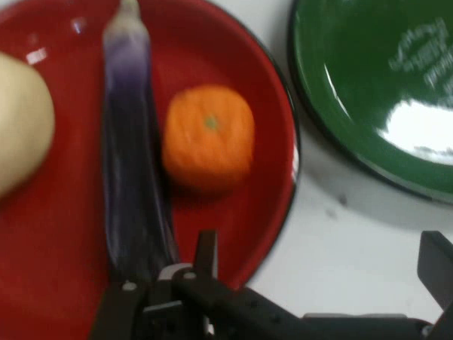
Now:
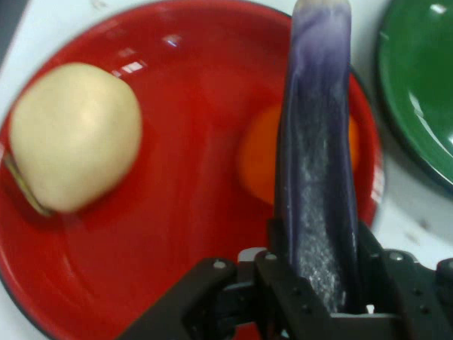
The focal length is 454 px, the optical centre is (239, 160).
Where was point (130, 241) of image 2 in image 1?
[50, 236]
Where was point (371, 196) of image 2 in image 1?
[289, 175]
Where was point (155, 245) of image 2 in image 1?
[77, 238]
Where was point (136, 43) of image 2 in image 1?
[45, 28]
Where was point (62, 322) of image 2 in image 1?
out of view
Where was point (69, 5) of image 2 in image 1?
out of view
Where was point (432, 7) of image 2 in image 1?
out of view
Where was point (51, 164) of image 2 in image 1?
out of view
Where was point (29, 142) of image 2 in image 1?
out of view
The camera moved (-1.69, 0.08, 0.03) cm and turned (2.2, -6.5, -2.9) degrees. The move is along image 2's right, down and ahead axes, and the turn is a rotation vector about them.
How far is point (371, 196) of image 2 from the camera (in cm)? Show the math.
Same point in image 1: (289, 175)
Lens distortion: small
Without the rotation = (289, 175) rotated by (-2.2, 6.5, 2.9) degrees = (341, 197)
Shift in x = 341 - 371 = -30 px
Pixels from centre = 341 - 239 = 102 px
Depth = (focal length × move right - pixels from centre × move ahead) / shift = (454 × (-1.69) - 102 × 0.03) / (-30) = (-767.26 - 3.06) / (-30) = -770.32 / (-30) = 25.7 cm
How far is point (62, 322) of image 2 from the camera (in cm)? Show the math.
Same point in image 1: out of view, so can't triangulate
Depth by eye ≈ 26.1 cm
